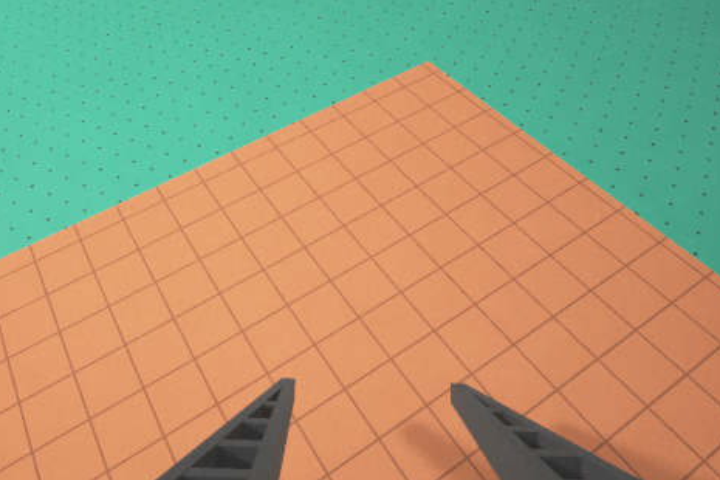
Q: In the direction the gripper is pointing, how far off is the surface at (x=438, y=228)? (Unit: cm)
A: 8.0
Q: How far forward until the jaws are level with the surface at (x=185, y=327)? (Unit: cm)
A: 5.4
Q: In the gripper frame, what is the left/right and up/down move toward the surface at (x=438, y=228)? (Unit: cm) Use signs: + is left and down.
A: [-3.8, -5.2]
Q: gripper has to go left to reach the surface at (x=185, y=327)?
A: yes
